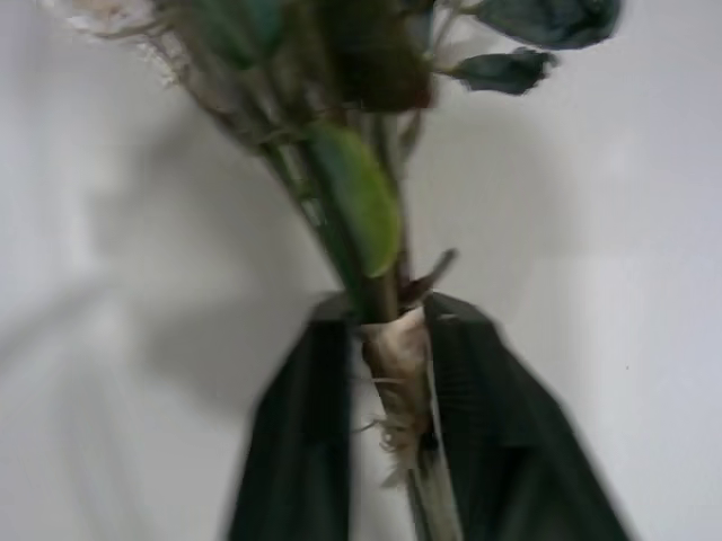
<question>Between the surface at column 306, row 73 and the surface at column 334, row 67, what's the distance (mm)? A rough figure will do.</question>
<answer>5</answer>
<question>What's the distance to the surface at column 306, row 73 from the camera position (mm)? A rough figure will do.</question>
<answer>71</answer>
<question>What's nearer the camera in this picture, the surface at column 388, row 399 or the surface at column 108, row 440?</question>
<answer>surface at column 388, row 399</answer>
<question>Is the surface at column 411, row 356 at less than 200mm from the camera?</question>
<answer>yes</answer>
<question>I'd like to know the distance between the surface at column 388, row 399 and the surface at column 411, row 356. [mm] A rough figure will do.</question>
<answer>12</answer>
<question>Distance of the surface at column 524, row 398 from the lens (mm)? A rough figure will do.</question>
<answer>69</answer>
